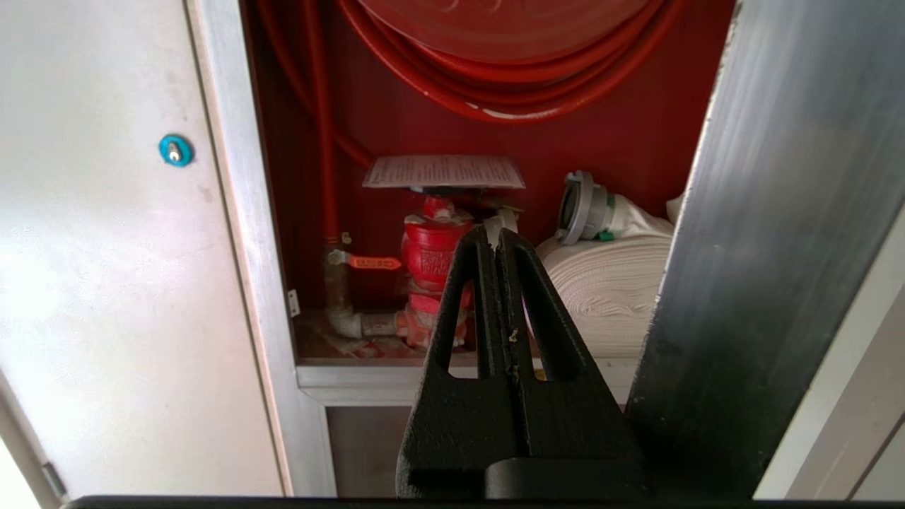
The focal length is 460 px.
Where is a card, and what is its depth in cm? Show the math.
Location: (445, 172)
Edge pixels: (369, 171), (518, 171)
Size in pixels = 518 - 369 = 149 px
True size ≈ 19.4 cm
Depth = focal length · true size / size in pixels = 460 · 19.4 / 149 = 59.9 cm
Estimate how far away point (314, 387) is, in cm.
66.0
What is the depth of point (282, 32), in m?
0.530
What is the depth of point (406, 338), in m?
0.709
